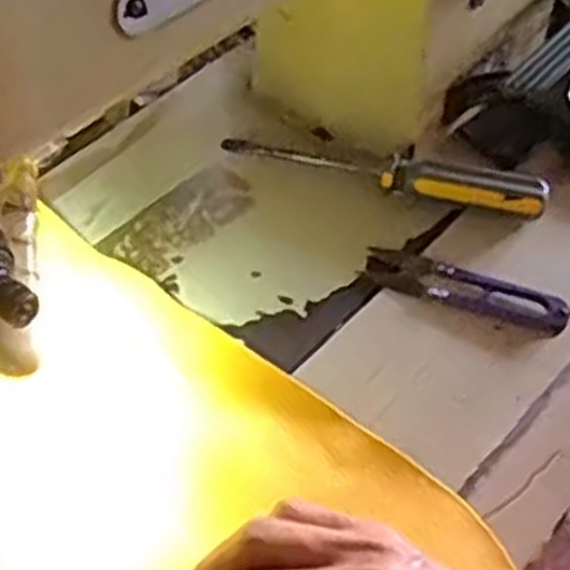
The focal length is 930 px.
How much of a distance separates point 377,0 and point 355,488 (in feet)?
0.75

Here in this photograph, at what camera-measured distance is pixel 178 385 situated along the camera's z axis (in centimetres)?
41.3

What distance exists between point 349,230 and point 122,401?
14.8 cm

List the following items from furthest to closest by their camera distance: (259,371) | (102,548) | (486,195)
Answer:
(486,195), (259,371), (102,548)

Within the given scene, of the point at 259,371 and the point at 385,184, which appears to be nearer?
the point at 259,371

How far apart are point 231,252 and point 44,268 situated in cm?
9.0

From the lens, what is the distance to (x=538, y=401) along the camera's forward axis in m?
0.42

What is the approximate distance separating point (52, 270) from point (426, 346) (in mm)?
181

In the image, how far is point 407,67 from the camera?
18.19 inches

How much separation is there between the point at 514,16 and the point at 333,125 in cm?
11.6

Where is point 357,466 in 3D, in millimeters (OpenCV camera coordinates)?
(31, 78, 394)

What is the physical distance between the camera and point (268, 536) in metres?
0.33

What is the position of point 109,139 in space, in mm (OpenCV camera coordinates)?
(-95, -79, 516)

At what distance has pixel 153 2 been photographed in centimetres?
29.4

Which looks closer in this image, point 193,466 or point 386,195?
point 193,466

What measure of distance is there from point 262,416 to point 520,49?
0.899ft

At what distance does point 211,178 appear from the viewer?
498mm

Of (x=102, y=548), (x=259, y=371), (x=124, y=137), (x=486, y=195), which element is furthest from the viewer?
(x=124, y=137)

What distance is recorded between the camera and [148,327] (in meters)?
0.43

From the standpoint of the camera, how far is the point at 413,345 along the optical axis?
44.2 centimetres

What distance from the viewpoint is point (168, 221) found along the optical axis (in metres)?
0.48

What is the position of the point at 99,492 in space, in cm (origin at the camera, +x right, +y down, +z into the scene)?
(-7.8, 8.7, 38.9)

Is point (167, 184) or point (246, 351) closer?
point (246, 351)
